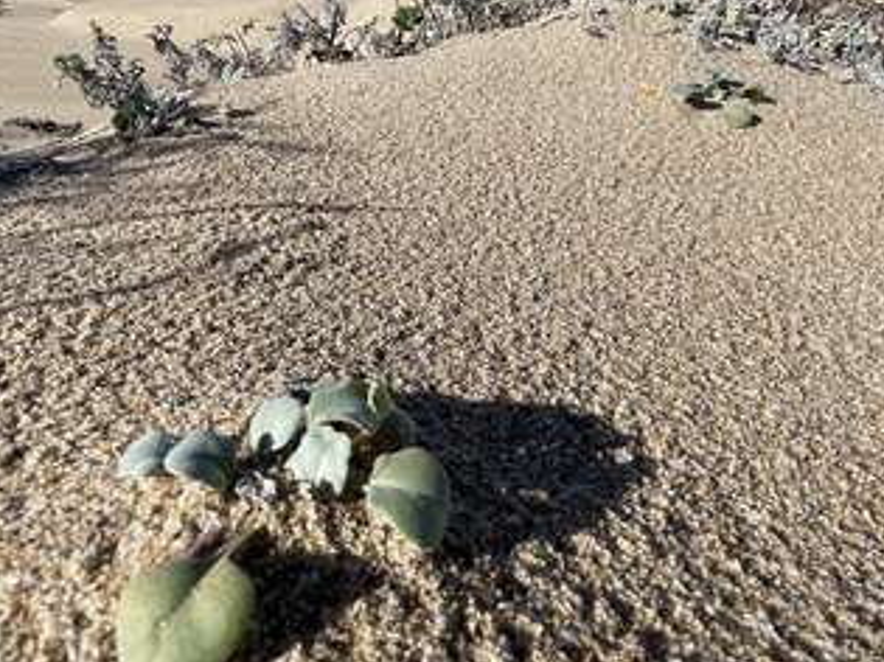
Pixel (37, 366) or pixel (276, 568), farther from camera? Pixel (37, 366).
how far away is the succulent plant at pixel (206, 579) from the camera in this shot 201 mm.
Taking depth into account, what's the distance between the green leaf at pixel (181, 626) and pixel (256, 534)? 32 mm.
